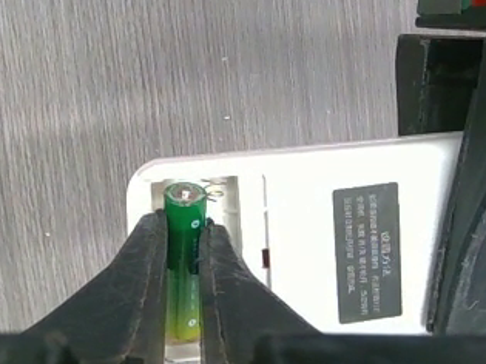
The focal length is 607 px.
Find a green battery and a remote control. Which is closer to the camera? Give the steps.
Green battery: pixel (185, 238), depth ~ 13.1 cm
Remote control: pixel (361, 250), depth ~ 15.2 cm
Comparison: 13.1 < 15.2
Answer: green battery
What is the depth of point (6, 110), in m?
0.30
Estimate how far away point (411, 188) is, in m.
0.15
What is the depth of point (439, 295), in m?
0.15
